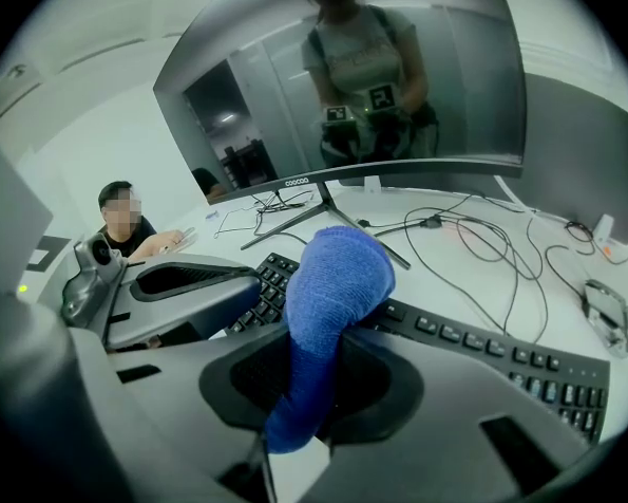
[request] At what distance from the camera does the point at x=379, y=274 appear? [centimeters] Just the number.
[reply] 9.2
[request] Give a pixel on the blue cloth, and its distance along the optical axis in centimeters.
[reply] x=330, y=281, 8.3 cm
